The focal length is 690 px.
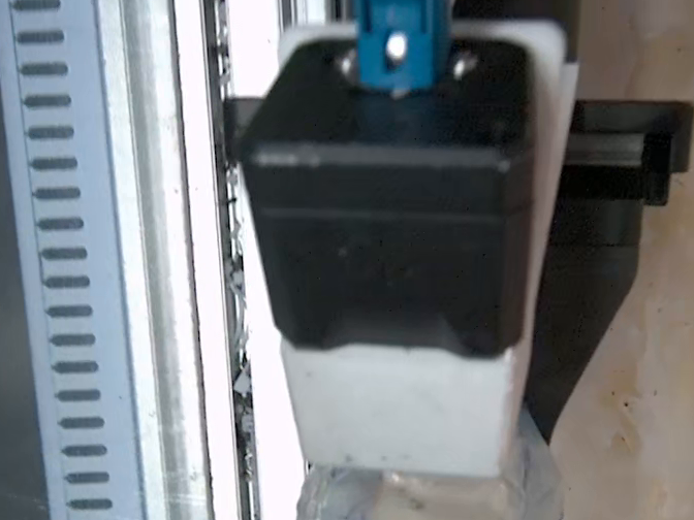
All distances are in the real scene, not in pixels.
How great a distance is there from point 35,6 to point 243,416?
170 millimetres

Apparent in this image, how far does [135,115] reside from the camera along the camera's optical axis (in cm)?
29.6

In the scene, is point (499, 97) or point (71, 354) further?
point (71, 354)

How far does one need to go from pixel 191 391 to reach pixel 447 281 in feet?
0.78

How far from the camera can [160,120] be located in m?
0.29

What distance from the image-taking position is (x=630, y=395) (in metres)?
0.28

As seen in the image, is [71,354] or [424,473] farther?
[71,354]

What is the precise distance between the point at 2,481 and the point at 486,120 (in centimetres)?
29.8

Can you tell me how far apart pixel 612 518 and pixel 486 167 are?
263 millimetres

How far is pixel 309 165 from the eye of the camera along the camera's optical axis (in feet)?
0.24

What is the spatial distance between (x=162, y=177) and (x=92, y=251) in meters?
0.04

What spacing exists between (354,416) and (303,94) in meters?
0.04

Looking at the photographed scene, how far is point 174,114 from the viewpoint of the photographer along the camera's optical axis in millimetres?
294

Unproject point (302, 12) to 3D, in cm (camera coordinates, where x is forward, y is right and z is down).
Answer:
(29.3, -1.6, -8.7)

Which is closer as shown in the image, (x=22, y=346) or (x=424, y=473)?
(x=424, y=473)

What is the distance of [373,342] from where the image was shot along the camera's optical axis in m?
0.08

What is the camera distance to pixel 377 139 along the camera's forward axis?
0.242 feet

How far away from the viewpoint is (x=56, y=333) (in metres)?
0.30

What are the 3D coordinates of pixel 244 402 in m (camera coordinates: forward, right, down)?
(0.302, -0.043, 0.060)

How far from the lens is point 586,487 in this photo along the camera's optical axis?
0.933 feet

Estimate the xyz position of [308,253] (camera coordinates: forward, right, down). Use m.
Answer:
(0.080, -0.004, 0.000)
